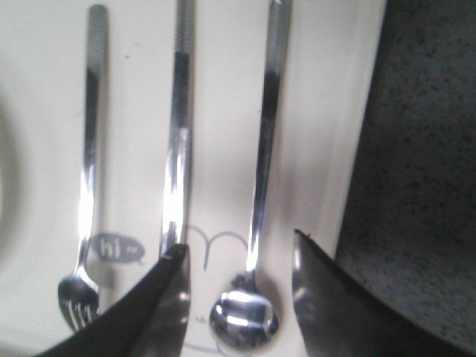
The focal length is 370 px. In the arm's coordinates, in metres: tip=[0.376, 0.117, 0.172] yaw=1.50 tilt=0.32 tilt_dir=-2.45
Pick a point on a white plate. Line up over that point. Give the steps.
White plate: pixel (335, 33)
Spot straight below the gripper: (273, 216)
Offset right in the image ≈ 0.028 m
Offset up in the image ≈ 0.084 m
Image right, in the arm's axes = (cos(yaw), sin(yaw)) = (cos(1.50), sin(1.50)) = (0.071, 0.997)
Image up, in the arm's axes = (-sin(yaw), cos(yaw)) = (-0.997, 0.071)
Move = offset right * image right + offset up * image up = 0.028 * (0.071, 0.997) + 0.084 * (-0.997, 0.071) = (-0.082, 0.034) m
Target = tip + move = (0.376, 0.117) + (-0.082, 0.034) = (0.294, 0.151) m
Length of the move = sqrt((-0.082)^2 + 0.034^2) = 0.089 m
Lined up before moving (within 0.02 m)? 0.089 >= 0.02, so no
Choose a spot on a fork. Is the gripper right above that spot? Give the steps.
Fork: pixel (78, 293)
Spot straight below the gripper: (273, 216)
Offset right in the image ≈ -0.098 m
Offset up in the image ≈ -0.039 m
Image right, in the arm's axes = (cos(yaw), sin(yaw)) = (cos(1.50), sin(1.50)) = (0.071, 0.997)
Image up, in the arm's axes = (-sin(yaw), cos(yaw)) = (-0.997, 0.071)
Move = offset right * image right + offset up * image up = -0.098 * (0.071, 0.997) + (-0.039) * (-0.997, 0.071) = (0.032, -0.100) m
Target = tip + move = (0.376, 0.117) + (0.032, -0.100) = (0.408, 0.017) m
Length of the move = sqrt(0.032^2 + (-0.100)^2) = 0.105 m
Lined up (within 0.02 m)? 0.105 >= 0.02, so no
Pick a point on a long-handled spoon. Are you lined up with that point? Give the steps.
Long-handled spoon: pixel (243, 319)
Spot straight below the gripper: (273, 216)
Offset right in the image ≈ -0.014 m
Offset up in the image ≈ -0.050 m
Image right, in the arm's axes = (cos(yaw), sin(yaw)) = (cos(1.50), sin(1.50)) = (0.071, 0.997)
Image up, in the arm's axes = (-sin(yaw), cos(yaw)) = (-0.997, 0.071)
Move = offset right * image right + offset up * image up = -0.014 * (0.071, 0.997) + (-0.050) * (-0.997, 0.071) = (0.049, -0.018) m
Target = tip + move = (0.376, 0.117) + (0.049, -0.018) = (0.425, 0.099) m
Length of the move = sqrt(0.049^2 + (-0.018)^2) = 0.052 m
Lined up (within 0.02 m)? 0.052 >= 0.02, so no
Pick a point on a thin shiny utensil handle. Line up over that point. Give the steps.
Thin shiny utensil handle: pixel (97, 44)
Spot straight below the gripper: (273, 216)
Offset right in the image ≈ -0.085 m
Offset up in the image ≈ 0.086 m
Image right, in the arm's axes = (cos(yaw), sin(yaw)) = (cos(1.50), sin(1.50)) = (0.071, 0.997)
Image up, in the arm's axes = (-sin(yaw), cos(yaw)) = (-0.997, 0.071)
Move = offset right * image right + offset up * image up = -0.085 * (0.071, 0.997) + 0.086 * (-0.997, 0.071) = (-0.092, -0.079) m
Target = tip + move = (0.376, 0.117) + (-0.092, -0.079) = (0.284, 0.038) m
Length of the move = sqrt((-0.092)^2 + (-0.079)^2) = 0.121 m
Lined up before moving (within 0.02 m)? 0.121 >= 0.02, so no
